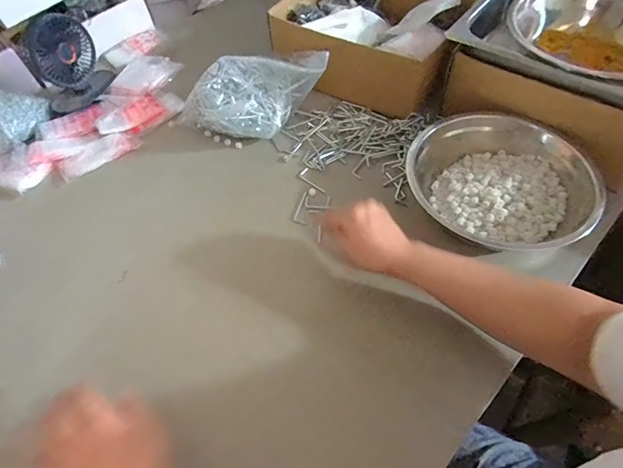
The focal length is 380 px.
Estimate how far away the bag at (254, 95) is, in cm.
68.2
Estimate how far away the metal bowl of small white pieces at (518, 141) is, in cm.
56.8
